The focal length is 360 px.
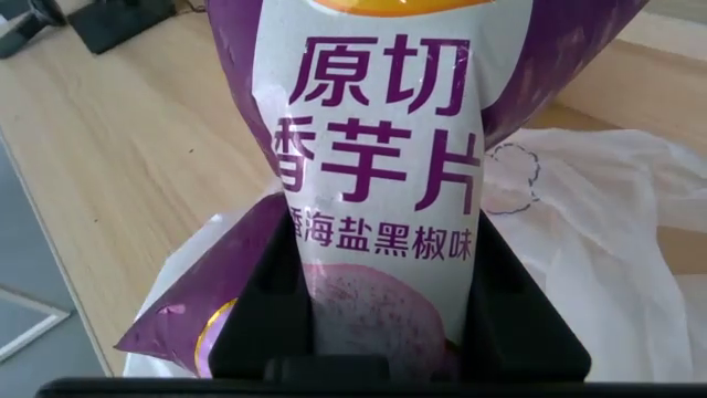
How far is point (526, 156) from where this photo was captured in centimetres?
27.7

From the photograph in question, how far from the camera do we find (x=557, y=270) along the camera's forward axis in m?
0.27

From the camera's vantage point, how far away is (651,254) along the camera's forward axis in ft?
0.76

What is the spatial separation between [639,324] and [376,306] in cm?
24.0

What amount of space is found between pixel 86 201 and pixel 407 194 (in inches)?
20.80

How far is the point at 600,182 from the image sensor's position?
0.828ft

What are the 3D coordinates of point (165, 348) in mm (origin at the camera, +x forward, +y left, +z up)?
(108, 55, -45)

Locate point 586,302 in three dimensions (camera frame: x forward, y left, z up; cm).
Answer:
(25.0, -16.6, -7.2)

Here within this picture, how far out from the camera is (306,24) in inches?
2.96

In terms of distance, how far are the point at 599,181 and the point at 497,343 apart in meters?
0.24

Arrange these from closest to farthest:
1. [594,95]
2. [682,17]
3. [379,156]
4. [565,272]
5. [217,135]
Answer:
[379,156]
[682,17]
[565,272]
[594,95]
[217,135]

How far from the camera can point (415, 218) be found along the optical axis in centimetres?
7.1

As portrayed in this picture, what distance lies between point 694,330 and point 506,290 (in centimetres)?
22.1

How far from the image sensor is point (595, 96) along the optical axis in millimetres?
348

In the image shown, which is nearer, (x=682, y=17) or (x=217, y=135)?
(x=682, y=17)

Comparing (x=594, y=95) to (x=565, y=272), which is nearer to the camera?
(x=565, y=272)

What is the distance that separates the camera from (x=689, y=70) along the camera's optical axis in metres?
0.28

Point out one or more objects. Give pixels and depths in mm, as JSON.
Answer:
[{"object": "shopping bag", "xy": [598, 221], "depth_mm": 256}, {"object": "snack bag", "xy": [376, 144], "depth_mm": 70}]
